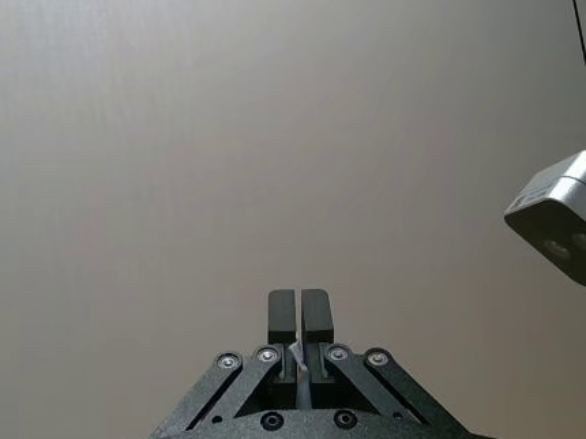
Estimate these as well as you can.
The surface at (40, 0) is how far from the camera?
0.390 m

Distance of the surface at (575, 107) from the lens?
0.556 m

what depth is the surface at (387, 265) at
0.476 m

